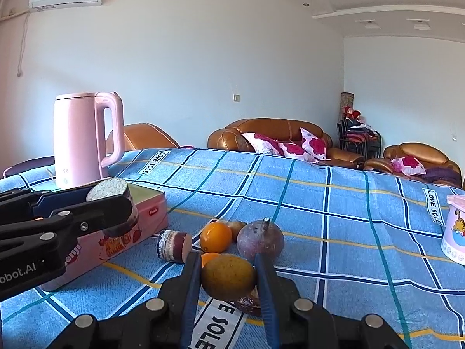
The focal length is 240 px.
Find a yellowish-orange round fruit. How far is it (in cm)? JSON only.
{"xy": [228, 276], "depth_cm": 10.7}
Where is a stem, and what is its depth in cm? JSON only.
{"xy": [266, 224], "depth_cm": 23.6}
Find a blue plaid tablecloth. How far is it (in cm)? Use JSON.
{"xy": [359, 240], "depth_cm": 28.5}
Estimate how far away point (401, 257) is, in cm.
23.7
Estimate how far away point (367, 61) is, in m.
3.32
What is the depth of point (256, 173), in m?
0.47
